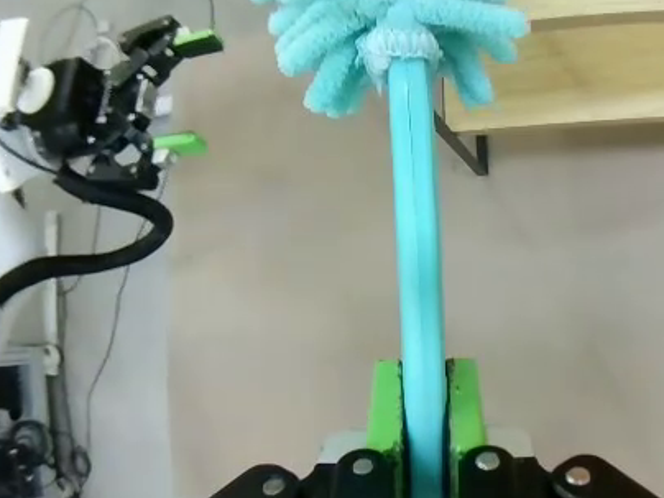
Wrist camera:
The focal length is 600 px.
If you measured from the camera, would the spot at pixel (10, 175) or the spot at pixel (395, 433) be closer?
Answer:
the spot at pixel (395, 433)
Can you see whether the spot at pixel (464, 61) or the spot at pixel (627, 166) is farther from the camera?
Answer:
the spot at pixel (627, 166)
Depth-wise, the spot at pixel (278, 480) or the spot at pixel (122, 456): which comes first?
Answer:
the spot at pixel (278, 480)
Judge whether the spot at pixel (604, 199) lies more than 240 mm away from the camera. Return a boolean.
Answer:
true
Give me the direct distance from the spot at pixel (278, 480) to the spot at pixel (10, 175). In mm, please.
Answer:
~492 mm
